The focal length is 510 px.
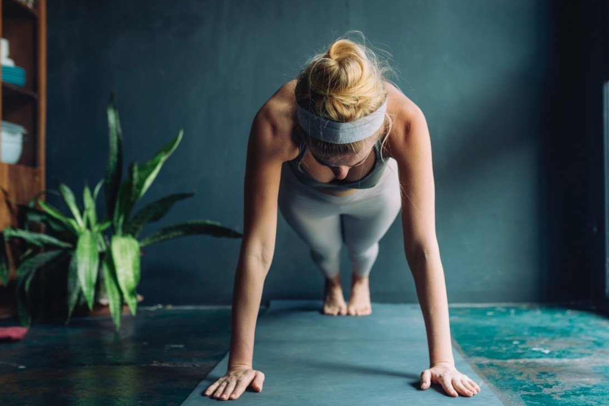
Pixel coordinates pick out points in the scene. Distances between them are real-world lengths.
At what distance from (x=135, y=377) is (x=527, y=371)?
1197 mm

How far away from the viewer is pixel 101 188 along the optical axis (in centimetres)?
293

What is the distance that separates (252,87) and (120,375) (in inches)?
71.2

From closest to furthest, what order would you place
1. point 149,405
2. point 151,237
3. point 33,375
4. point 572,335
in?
point 149,405
point 33,375
point 572,335
point 151,237

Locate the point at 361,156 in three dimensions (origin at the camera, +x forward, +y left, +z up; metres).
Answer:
(1.28, -0.14, 0.12)

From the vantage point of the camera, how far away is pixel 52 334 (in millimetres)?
2192

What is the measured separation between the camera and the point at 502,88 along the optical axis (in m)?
2.84

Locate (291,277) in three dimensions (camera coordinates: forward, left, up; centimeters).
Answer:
(287, 7, -42)

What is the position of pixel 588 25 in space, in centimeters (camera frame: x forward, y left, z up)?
(279, -155, 97)

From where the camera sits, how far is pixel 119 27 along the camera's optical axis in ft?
9.75

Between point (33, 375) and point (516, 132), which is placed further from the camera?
point (516, 132)

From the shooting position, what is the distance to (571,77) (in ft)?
9.26

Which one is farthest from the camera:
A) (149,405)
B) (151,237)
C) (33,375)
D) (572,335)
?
(151,237)

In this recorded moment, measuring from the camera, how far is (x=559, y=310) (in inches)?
103

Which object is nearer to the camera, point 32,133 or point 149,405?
point 149,405

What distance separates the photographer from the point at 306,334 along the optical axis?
2.04 meters

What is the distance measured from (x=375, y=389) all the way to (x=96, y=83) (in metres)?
2.42

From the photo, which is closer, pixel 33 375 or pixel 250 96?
pixel 33 375

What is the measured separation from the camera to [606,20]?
2642 millimetres

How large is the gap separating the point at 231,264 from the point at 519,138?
1.75m

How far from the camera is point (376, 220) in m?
2.02

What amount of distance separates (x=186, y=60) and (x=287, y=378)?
207 centimetres

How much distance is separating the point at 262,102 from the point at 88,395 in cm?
191
